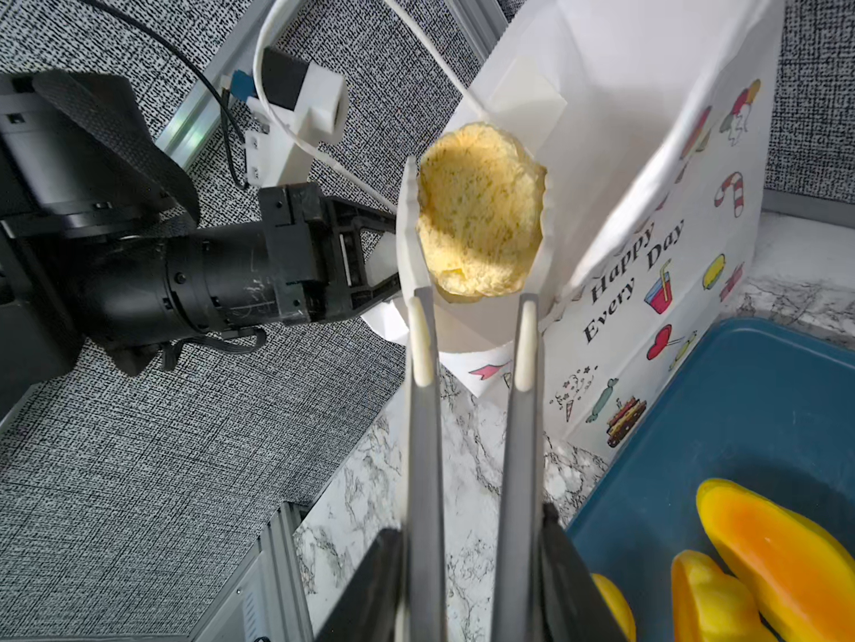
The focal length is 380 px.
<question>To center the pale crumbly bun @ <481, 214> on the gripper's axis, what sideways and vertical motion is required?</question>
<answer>Right 0.5 centimetres, up 5.9 centimetres</answer>
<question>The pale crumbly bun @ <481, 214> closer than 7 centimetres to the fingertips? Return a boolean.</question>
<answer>False</answer>
